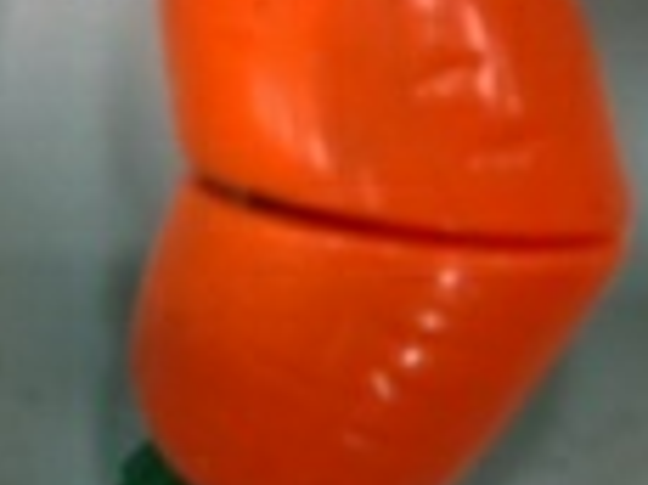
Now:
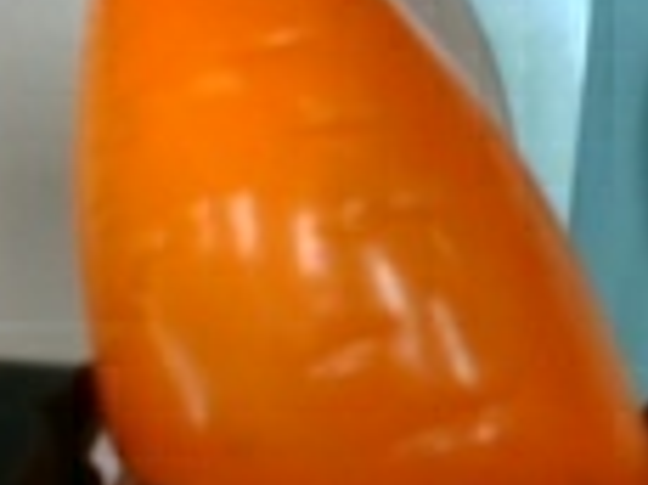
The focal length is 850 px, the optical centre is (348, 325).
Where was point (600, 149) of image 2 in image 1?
out of view
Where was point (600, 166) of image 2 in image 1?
out of view
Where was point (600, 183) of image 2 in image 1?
out of view
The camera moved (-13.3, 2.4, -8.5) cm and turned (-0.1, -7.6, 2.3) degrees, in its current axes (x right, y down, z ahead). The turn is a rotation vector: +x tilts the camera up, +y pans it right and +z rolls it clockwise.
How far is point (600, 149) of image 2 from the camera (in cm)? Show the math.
Same point in image 1: out of view, so can't triangulate
Depth by eye ~ 18.3 cm
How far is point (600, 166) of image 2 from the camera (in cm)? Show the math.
Same point in image 1: out of view, so can't triangulate
Depth by eye ~ 18.4 cm
